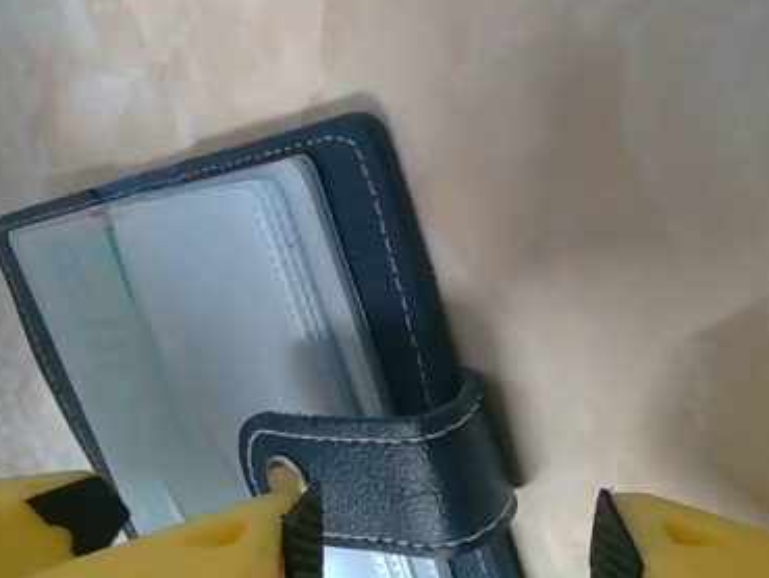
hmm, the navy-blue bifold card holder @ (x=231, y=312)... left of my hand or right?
left
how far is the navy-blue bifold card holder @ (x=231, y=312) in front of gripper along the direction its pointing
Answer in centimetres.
5.9
